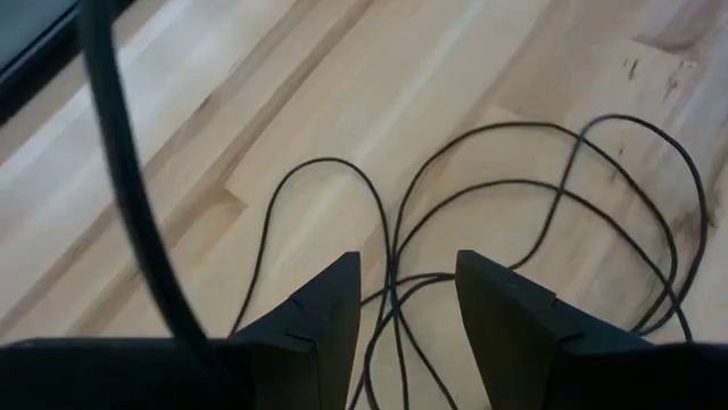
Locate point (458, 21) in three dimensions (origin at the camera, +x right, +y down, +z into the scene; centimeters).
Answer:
(6.9, -14.1, 27.5)

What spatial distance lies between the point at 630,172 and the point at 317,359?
230 mm

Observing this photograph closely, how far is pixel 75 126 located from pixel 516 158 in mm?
328

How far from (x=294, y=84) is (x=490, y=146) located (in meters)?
0.148

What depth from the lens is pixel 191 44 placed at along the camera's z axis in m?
0.302

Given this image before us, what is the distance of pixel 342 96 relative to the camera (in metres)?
0.263

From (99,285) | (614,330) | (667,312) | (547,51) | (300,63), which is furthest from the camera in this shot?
(300,63)

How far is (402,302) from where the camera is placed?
7.97 inches

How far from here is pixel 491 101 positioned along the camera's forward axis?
0.803 feet

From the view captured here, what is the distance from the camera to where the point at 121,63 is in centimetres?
30.5

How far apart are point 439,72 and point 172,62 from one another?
215mm

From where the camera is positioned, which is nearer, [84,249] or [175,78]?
[84,249]

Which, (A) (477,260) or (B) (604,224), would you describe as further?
(B) (604,224)

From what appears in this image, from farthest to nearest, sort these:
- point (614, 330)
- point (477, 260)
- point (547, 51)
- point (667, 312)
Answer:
1. point (547, 51)
2. point (667, 312)
3. point (477, 260)
4. point (614, 330)

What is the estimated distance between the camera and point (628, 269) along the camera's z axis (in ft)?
0.639

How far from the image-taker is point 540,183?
0.218 meters

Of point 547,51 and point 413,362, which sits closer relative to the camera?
point 413,362

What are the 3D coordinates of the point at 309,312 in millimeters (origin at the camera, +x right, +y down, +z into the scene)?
(-11, 19, 68)

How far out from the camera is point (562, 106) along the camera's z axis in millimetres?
236

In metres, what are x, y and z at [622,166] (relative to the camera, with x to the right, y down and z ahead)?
(0.152, -0.025, 0.216)

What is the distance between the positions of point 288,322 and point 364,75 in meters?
0.234

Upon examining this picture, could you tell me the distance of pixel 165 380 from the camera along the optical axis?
3.6 centimetres

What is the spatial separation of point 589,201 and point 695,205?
0.180ft
